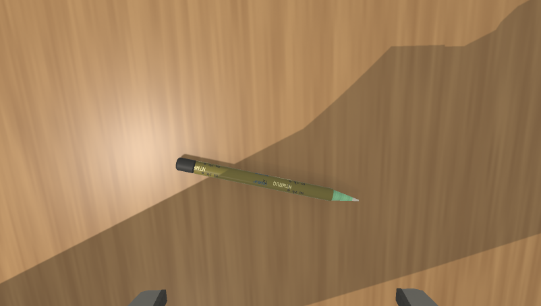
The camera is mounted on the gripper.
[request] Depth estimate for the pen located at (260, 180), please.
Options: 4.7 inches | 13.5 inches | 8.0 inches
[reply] 8.0 inches
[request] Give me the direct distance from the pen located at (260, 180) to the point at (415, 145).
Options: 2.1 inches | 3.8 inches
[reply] 3.8 inches
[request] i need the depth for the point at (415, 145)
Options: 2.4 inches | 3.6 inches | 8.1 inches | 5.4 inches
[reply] 8.1 inches
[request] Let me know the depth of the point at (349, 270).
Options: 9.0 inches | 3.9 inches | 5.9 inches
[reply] 9.0 inches
